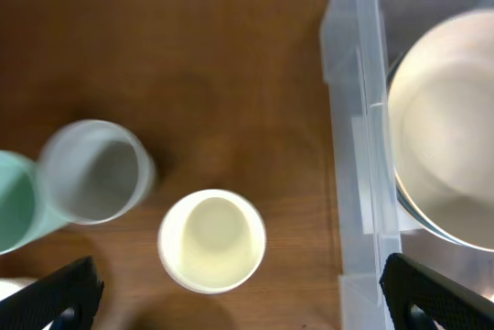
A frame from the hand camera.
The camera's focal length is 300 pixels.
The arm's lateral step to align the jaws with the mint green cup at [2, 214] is 21 centimeters to the left.
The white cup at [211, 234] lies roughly 22 centimeters from the fingertips.
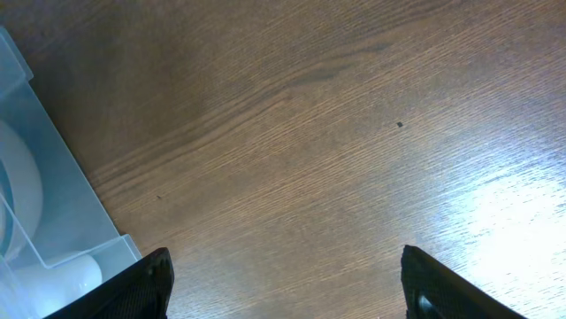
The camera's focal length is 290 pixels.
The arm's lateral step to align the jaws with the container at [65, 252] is 26 centimeters to the left.
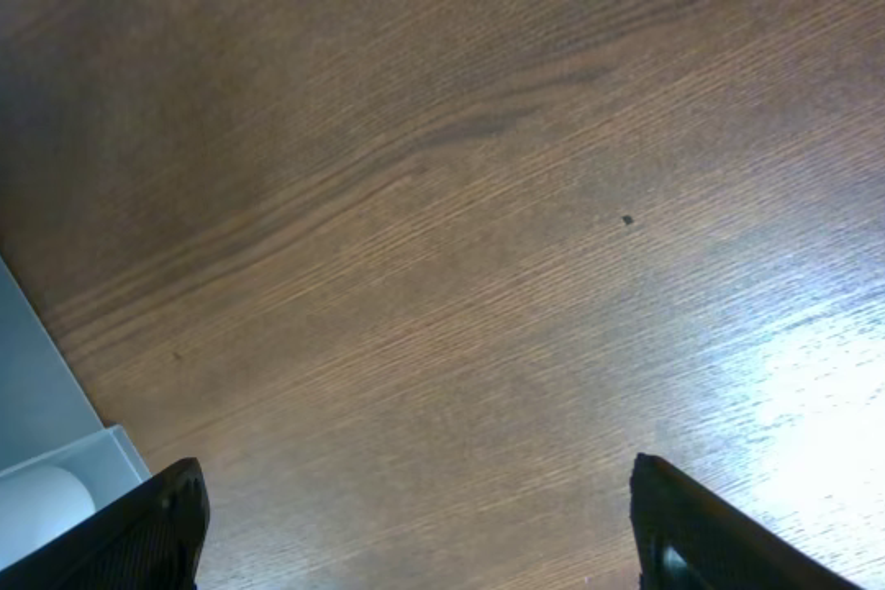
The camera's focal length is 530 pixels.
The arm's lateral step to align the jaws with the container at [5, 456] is 26 centimeters to the left.
